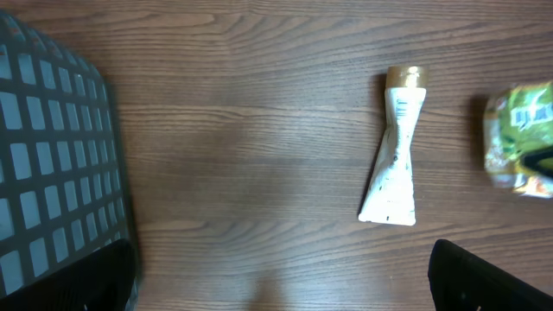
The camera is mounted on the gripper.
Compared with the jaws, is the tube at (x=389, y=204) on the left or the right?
Looks like right.
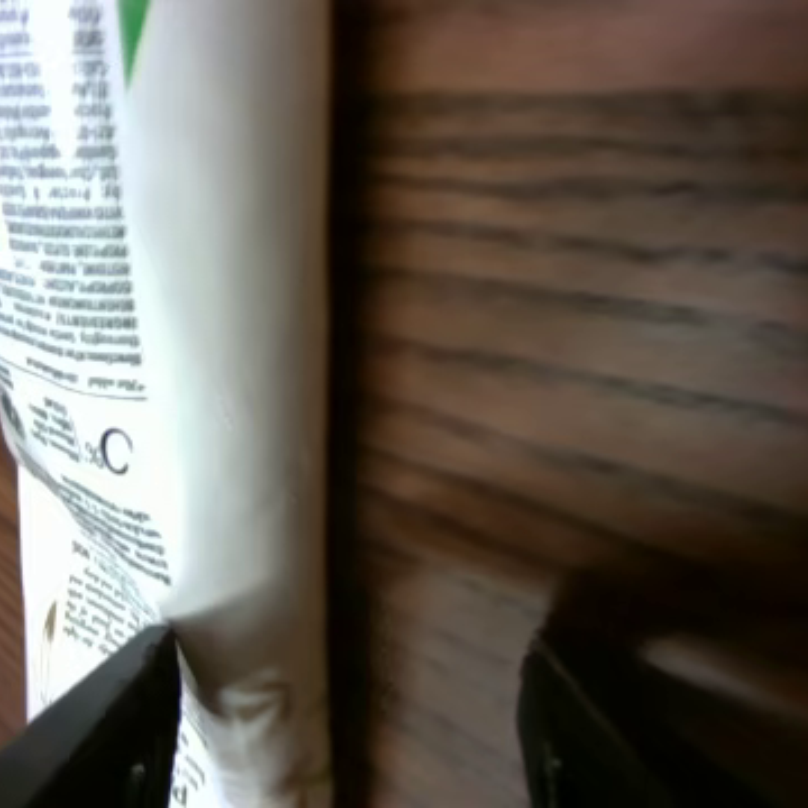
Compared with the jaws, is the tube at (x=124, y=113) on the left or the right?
Looks like left.
